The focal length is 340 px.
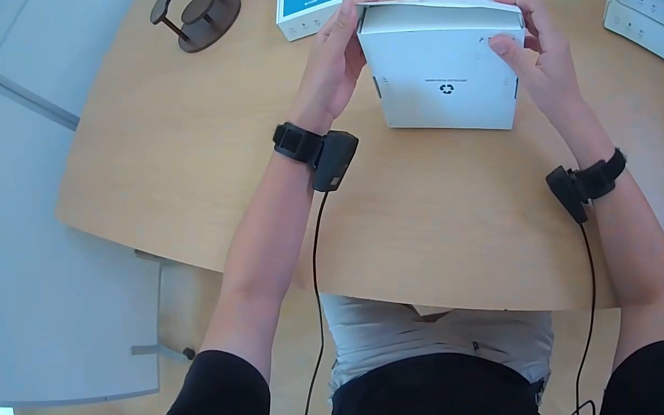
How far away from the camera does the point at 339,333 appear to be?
2.122ft

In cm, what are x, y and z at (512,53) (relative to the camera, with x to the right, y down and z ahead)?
(17.9, -14.6, 27.0)

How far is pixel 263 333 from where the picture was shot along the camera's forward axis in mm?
368

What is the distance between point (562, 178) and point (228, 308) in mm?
416

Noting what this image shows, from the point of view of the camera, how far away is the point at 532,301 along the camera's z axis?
0.364 meters

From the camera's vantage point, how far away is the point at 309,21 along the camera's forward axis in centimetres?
53.2

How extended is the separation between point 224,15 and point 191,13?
0.080 metres

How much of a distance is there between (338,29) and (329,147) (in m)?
0.127

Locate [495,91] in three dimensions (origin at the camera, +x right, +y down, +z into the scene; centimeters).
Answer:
(19.3, -13.1, 34.4)

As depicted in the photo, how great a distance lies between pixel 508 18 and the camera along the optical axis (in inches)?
10.12

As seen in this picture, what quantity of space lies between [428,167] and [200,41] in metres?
0.607

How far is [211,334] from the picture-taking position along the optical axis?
0.342 metres

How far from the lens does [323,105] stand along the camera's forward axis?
0.362 m

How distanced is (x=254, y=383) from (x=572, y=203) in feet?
1.334

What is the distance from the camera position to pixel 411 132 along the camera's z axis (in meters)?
0.449

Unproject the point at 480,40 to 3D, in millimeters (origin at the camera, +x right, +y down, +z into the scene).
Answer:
(151, -163, 283)

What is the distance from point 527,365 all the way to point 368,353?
0.306 m

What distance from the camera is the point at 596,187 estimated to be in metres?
0.285
